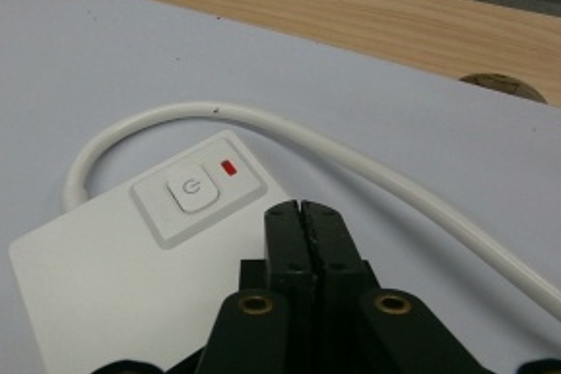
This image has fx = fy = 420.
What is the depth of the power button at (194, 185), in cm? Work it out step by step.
True size ~ 1.3 cm
Edge pixels: (175, 199), (209, 176)
Size in the image = sqrt((209 - 175)**2 + (199 - 176)**2) = 41 px
Distance from the camera = focal length * true size / size in the image = 420 * 1.3 / 41 = 13.3 cm
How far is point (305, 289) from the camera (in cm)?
7.7
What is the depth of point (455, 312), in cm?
13.4
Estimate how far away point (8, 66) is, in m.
0.222
